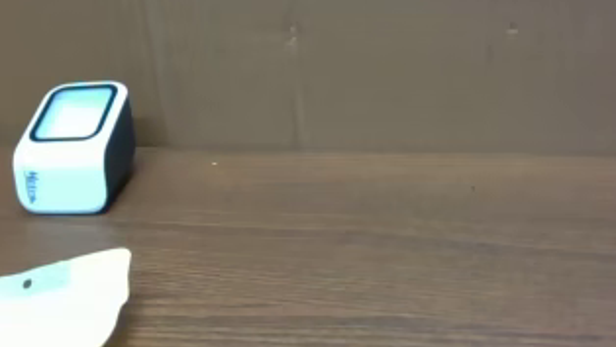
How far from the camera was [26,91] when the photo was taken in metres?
0.71

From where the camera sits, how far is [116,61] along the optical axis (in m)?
0.67

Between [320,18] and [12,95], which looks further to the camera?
[12,95]

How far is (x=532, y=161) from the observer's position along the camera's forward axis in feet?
1.96

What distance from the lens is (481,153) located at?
61.9 cm

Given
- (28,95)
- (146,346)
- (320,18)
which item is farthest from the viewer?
(28,95)

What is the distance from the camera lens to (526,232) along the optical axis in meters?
0.49

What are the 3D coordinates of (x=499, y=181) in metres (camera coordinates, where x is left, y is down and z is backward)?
(-0.159, 0.007, -0.567)

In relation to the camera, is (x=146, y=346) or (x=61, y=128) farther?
(x=61, y=128)

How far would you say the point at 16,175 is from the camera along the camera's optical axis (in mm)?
543

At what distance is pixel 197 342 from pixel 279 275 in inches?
3.41

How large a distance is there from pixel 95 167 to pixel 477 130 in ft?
1.15

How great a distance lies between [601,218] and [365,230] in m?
0.17

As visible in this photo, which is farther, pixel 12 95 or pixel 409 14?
pixel 12 95

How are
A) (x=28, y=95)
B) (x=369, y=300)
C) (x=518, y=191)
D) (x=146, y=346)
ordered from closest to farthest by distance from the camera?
(x=146, y=346) → (x=369, y=300) → (x=518, y=191) → (x=28, y=95)

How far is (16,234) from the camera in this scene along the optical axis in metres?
0.53

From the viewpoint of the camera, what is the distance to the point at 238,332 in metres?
0.40

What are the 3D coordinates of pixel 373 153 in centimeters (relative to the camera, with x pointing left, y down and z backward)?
(-6.1, -1.9, -63.6)

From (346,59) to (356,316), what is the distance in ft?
0.93

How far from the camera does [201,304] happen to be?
427mm

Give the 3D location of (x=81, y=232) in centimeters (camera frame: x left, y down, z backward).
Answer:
(19.5, 5.1, -52.7)

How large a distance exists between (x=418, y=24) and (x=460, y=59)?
0.05m

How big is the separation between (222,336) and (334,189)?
0.21m
